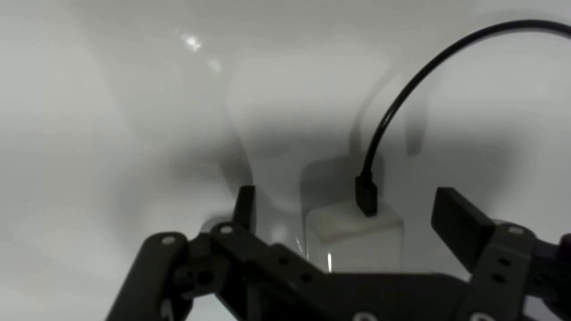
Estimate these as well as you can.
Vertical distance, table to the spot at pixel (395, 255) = 3 cm
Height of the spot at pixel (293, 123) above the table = 0 cm
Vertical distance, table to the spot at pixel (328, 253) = 3 cm
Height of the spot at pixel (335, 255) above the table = 3 cm
